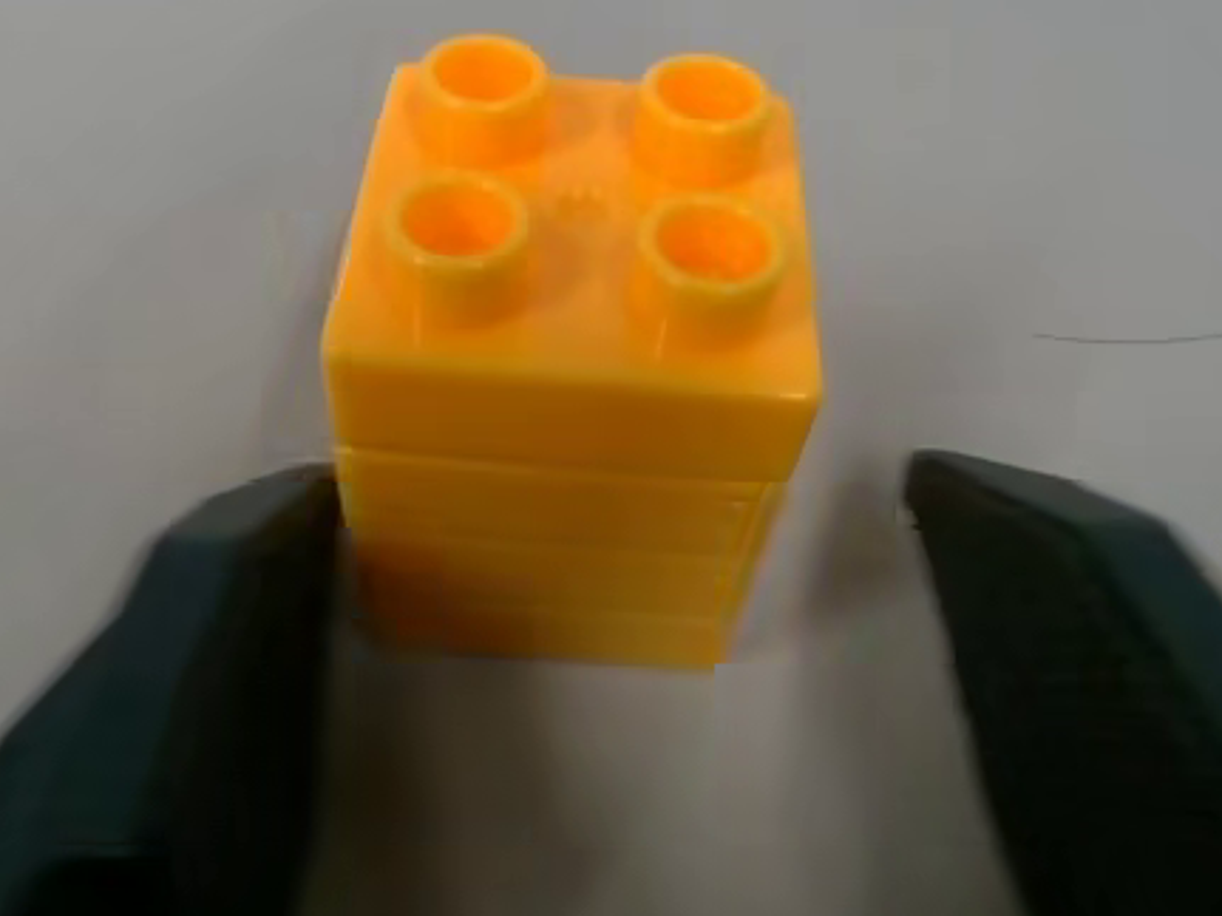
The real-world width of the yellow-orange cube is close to 33mm.
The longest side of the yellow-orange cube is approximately 47mm.
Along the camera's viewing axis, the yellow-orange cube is 74mm out.
